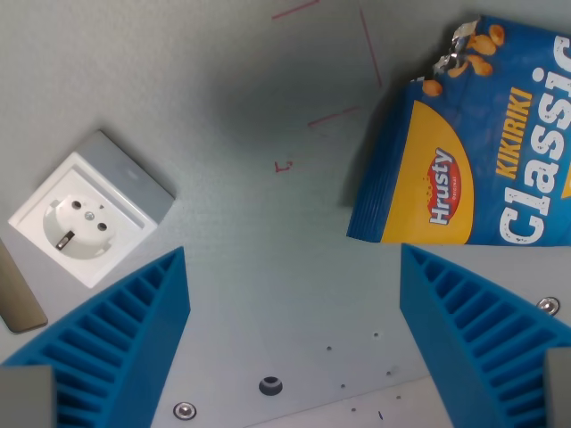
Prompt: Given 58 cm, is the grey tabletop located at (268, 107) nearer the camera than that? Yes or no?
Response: yes

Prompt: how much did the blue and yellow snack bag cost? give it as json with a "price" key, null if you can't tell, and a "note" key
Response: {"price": null, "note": "can't tell the price from the photo"}

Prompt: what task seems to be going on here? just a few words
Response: maybe picking up tabletop objects, nothing gripped yet

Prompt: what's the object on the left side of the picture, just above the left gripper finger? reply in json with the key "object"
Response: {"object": "white power socket in a box"}

